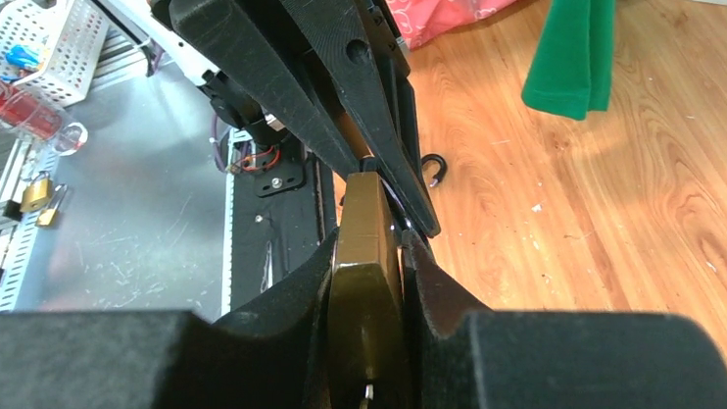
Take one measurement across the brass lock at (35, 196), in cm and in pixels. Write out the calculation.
True span ≈ 6.4 cm
Endpoints: (23, 211), (50, 179)
Span in the image = √((50 − 23)² + (211 − 179)²) = 42 px
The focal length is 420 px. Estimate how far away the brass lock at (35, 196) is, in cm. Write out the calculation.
Distance = focal length × true span ÷ span in the image = 420 × 6.4 ÷ 42 = 64.0 cm
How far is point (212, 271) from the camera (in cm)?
52.0
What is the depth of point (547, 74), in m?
0.33
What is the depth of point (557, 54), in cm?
30.9
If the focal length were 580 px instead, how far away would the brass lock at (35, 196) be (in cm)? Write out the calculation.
Distance = focal length × true span ÷ span in the image = 580 × 6.4 ÷ 42 = 88.4 cm
